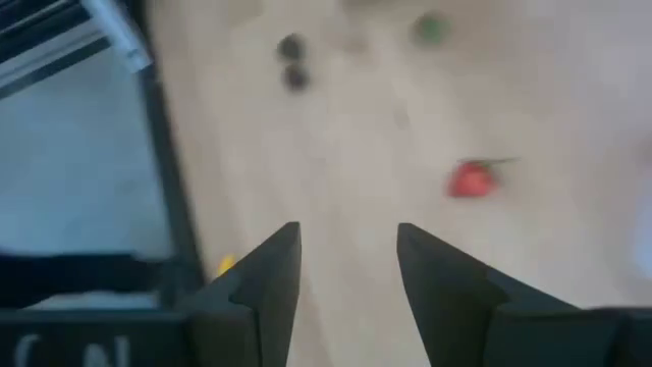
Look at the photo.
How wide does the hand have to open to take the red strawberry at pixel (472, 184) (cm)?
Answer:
That'd be about 3.6 centimeters.
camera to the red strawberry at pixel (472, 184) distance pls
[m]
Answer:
Estimated at 0.282 meters.
